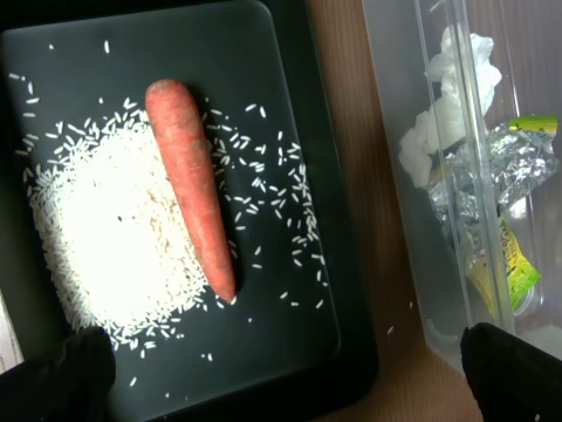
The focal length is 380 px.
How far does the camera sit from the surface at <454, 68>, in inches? 7.2 in
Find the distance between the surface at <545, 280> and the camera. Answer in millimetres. 306 mm
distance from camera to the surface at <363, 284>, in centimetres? 23.9 cm
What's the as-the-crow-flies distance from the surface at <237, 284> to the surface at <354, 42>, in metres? 0.184 m
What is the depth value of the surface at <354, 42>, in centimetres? 26.3 cm
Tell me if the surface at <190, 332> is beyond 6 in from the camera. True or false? True
